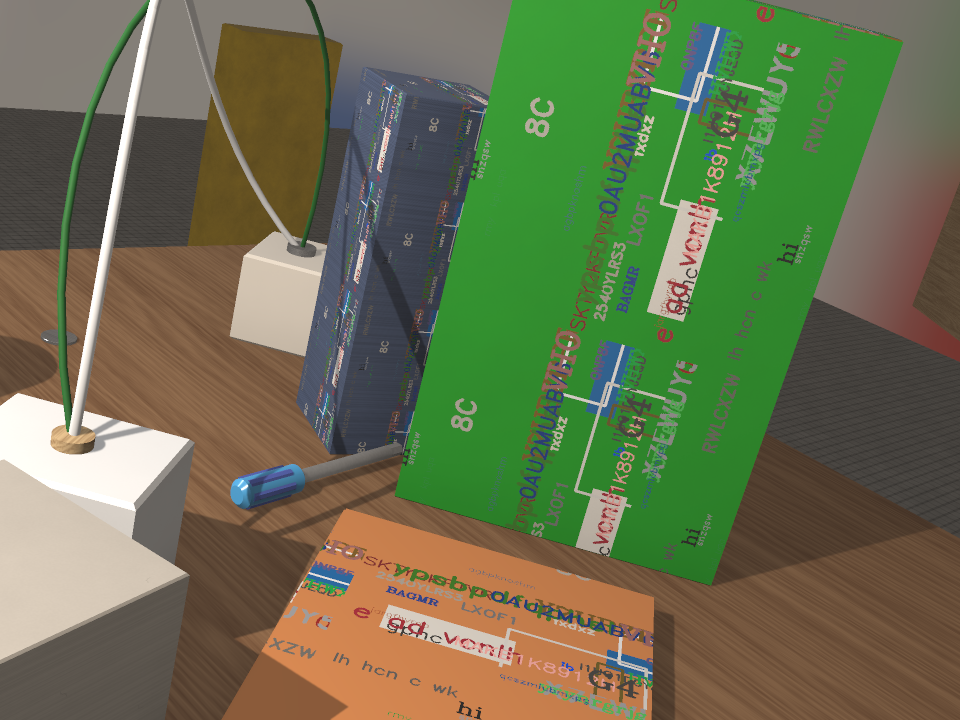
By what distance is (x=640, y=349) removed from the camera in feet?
2.083

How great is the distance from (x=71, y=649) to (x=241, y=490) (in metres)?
0.258

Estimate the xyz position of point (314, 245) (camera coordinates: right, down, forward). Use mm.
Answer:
(-122, -84, 878)

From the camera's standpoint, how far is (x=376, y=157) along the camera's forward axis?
0.670 meters

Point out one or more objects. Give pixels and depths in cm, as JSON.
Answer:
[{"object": "screwdriver", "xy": [296, 478], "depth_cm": 64.8}, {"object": "coin", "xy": [52, 337], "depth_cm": 77.1}]

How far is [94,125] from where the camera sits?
5.165m

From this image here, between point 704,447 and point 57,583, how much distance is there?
371 millimetres

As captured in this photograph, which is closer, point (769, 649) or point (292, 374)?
point (769, 649)

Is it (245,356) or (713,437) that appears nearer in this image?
(713,437)

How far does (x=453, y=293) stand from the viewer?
640 mm

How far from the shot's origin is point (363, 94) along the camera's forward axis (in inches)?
27.22

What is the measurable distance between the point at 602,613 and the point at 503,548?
87mm

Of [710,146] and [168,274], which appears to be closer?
[710,146]

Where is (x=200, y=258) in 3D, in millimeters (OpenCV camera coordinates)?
(-232, -84, 990)

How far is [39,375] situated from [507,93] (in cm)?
33.6

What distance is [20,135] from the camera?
15.532 feet

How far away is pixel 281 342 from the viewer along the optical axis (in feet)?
2.757

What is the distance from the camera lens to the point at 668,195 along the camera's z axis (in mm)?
607
